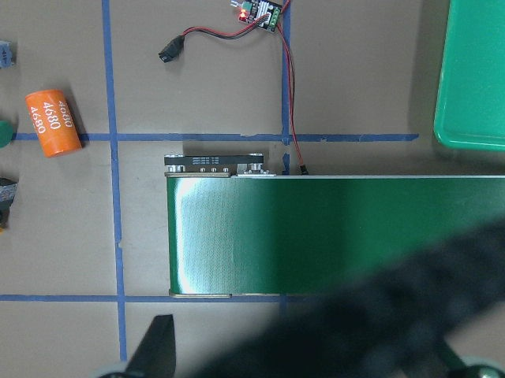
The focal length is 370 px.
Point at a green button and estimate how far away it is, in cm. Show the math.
Pixel: (5, 129)
Opposite edges: (6, 121), (6, 145)
Size in the image = 145 - 121 = 24 px
Real size ≈ 3.2 cm
Depth = focal length × real size / size in the image = 370 × 3.2 / 24 = 49.3 cm
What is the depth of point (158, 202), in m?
0.521
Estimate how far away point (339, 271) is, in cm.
45.8
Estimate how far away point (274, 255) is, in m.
0.456
